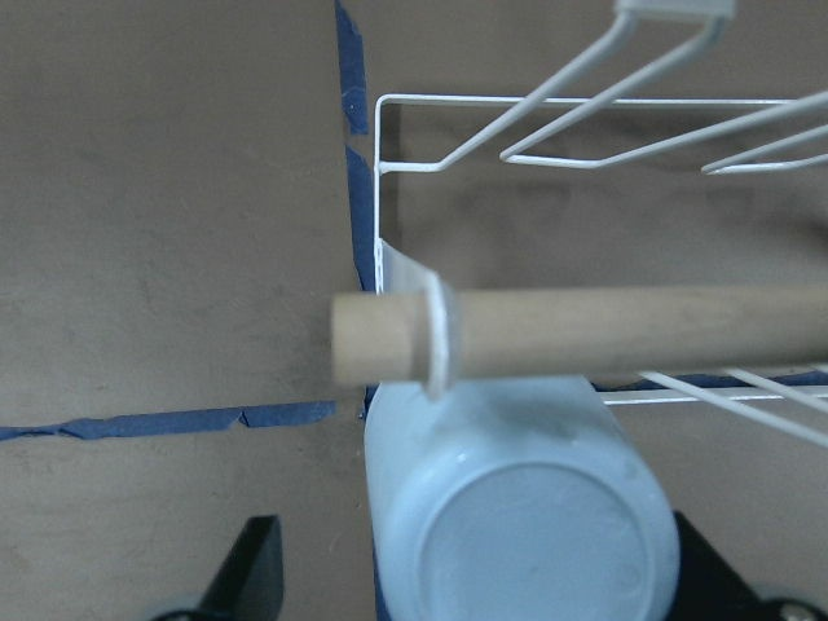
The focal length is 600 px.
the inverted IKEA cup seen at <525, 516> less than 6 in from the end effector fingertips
yep
